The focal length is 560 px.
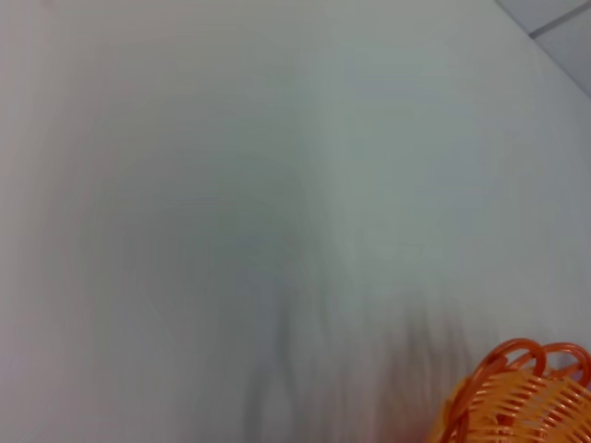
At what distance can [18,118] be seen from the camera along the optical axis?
0.140 metres

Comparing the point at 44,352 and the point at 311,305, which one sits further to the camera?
the point at 311,305

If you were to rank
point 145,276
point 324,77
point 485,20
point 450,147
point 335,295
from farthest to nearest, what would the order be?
point 485,20 > point 450,147 > point 324,77 > point 335,295 > point 145,276

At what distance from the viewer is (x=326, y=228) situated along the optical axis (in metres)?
0.211

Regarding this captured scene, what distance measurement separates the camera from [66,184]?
143 mm

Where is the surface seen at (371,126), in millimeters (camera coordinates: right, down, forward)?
(38, -45, 257)

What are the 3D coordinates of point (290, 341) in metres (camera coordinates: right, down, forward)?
(0.000, 0.038, 0.180)

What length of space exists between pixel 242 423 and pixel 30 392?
0.192ft

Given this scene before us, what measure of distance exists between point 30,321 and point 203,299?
1.88 inches

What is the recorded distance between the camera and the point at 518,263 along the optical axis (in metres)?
0.323

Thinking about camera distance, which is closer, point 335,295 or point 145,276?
point 145,276

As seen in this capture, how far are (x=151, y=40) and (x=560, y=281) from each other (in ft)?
0.973

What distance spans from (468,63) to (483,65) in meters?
0.023

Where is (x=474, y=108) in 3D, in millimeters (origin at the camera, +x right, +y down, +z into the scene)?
(114, -72, 350)

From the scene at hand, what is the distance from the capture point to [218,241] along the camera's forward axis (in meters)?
0.172

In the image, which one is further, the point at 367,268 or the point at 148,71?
the point at 367,268

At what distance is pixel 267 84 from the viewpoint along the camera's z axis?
0.699 feet

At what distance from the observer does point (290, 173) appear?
206 millimetres

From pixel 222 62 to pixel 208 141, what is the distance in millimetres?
35

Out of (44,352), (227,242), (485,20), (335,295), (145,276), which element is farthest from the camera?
(485,20)

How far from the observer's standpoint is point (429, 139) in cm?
29.4

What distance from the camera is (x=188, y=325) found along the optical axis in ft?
0.509

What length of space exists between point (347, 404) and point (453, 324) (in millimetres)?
85
